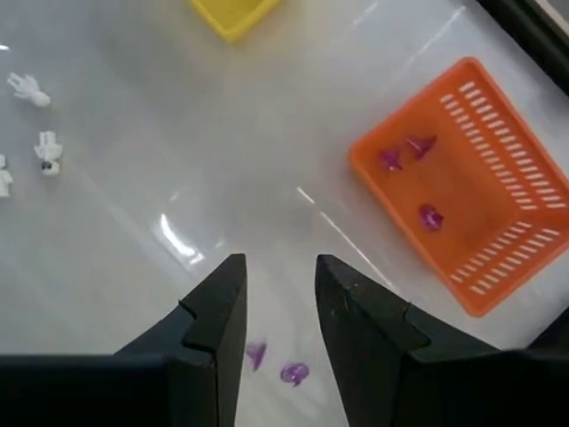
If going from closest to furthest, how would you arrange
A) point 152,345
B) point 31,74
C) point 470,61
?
1. point 152,345
2. point 470,61
3. point 31,74

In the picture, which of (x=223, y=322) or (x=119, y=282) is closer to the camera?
(x=223, y=322)

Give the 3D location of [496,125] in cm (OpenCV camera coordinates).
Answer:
(15.6, -6.6, 29.8)

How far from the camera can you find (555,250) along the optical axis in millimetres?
288

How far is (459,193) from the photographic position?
33.7 cm

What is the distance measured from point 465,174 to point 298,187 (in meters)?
0.142

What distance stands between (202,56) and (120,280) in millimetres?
197

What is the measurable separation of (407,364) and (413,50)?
32.4 cm

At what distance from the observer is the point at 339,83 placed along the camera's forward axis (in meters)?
0.324

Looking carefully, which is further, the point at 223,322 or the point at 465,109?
the point at 465,109

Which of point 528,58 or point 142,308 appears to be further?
point 528,58

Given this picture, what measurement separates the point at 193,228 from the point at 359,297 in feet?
0.827

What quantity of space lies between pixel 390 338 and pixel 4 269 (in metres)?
0.345

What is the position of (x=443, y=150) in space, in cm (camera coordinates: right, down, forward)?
(13.3, -5.3, 33.4)

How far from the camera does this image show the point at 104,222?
30.8cm

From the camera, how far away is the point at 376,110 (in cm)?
32.9

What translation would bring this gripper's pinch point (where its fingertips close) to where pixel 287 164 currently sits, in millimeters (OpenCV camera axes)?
(0, -59, 213)

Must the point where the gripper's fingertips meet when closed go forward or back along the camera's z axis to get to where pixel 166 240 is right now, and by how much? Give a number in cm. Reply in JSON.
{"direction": "forward", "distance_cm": 20.4}

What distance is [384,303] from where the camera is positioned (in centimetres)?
7.8

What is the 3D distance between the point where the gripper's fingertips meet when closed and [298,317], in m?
0.231

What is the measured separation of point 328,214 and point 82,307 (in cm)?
22.1

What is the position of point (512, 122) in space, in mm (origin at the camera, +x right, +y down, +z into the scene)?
(161, -64, 285)

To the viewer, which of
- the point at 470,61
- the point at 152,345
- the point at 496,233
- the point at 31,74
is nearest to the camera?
the point at 152,345

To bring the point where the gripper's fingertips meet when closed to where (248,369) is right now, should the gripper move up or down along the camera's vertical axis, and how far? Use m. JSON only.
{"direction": "down", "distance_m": 0.114}

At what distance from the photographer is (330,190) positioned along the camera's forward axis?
0.327 m

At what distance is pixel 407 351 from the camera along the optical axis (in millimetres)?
62

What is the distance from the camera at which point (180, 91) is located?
0.310 metres
